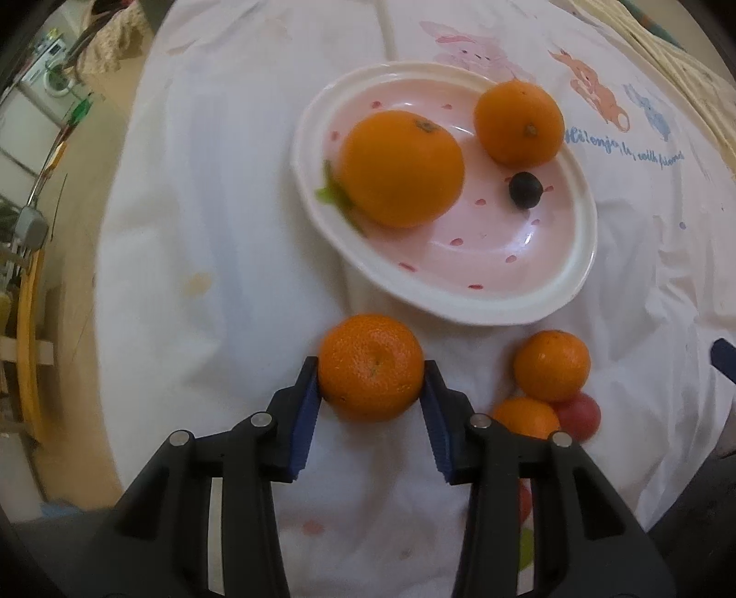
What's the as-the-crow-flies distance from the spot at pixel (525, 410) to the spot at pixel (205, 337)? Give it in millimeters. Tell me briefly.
Estimated: 151 mm.
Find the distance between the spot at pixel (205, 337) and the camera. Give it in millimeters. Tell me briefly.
It's roughly 111 mm from the lens.
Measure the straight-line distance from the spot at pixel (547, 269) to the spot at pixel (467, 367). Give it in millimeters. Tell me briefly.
Around 77 mm, point to point.
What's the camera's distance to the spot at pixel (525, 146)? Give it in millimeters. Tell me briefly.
Around 139 mm.
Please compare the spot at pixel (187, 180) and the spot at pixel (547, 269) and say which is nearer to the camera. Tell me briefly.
the spot at pixel (187, 180)
